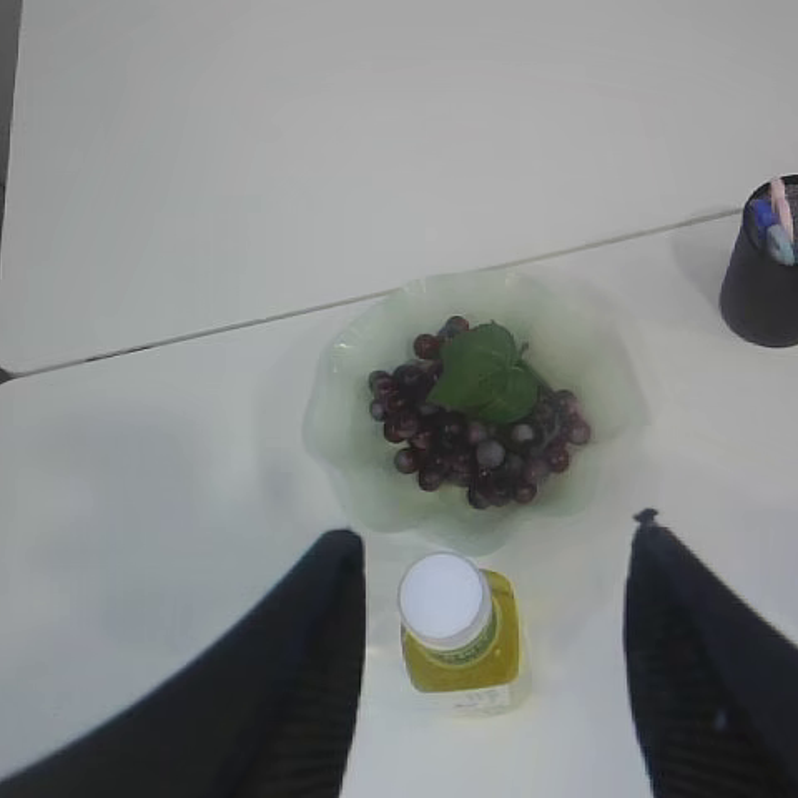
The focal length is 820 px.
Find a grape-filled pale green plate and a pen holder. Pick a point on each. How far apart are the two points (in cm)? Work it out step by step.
Grape-filled pale green plate: at (572, 339), depth ≈ 60.2 cm
Pen holder: at (775, 303), depth ≈ 57.4 cm
Gap across the image ≈ 14.0 cm
Depth gap = 60.2 − 57.4 = 2.8 cm
Total distance = √(gap across the image² + depth gap²) = √(14.0² + 2.8²) = 14.3 cm
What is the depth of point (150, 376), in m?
0.66
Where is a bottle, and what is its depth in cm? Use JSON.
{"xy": [463, 647], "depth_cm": 35.9}
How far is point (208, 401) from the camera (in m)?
0.65
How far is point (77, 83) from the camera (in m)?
0.84
